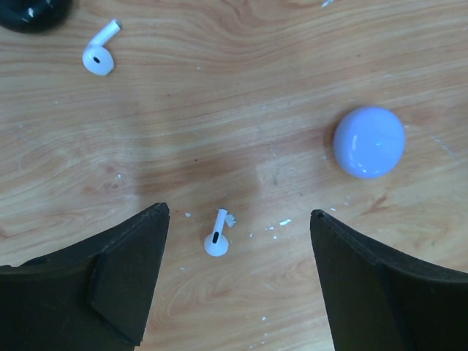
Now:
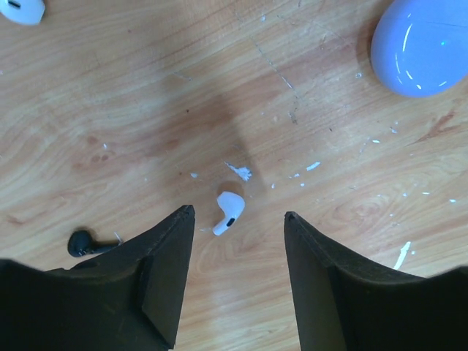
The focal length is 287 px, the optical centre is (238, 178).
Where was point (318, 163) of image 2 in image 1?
[289, 220]
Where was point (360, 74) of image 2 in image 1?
[324, 157]
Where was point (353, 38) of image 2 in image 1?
[322, 132]
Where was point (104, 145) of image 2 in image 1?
[118, 175]
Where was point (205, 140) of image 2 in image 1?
[204, 185]
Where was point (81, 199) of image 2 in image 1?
[79, 220]
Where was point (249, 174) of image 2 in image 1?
[234, 221]
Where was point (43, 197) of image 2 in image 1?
[42, 213]
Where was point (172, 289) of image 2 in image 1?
on the gripper
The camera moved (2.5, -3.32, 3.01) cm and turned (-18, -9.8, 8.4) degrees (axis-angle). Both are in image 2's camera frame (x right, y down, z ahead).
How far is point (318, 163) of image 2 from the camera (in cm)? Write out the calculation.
Same point in image 1: (289, 220)
Lens distortion: small
Corrected for the turn = (289, 220) rotated by (18, 9.8, -8.4) degrees = (342, 117)
Parallax in y = 117 - 163 = -46 px
Pixels from centre = 117 - 178 = -61 px
Depth = (focal length * move down - pixels from centre * move ahead) / parallax = (287 * (-3.32) - (-61) * 3.01) / (-46) = (-952.84 - (-183.61)) / (-46) = -769.23 / (-46) = 16.7 cm
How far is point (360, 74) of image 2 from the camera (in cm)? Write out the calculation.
Same point in image 1: (324, 157)
Lens distortion: small
Corrected for the turn = (324, 157) rotated by (18, 9.8, -8.4) degrees = (380, 37)
Parallax in y = 37 - 74 = -37 px
Pixels from centre = 37 - 178 = -141 px
Depth = (focal length * move down - pixels from centre * move ahead) / parallax = (287 * (-3.32) - (-141) * 3.01) / (-37) = (-952.84 - (-424.41)) / (-37) = -528.43 / (-37) = 14.3 cm
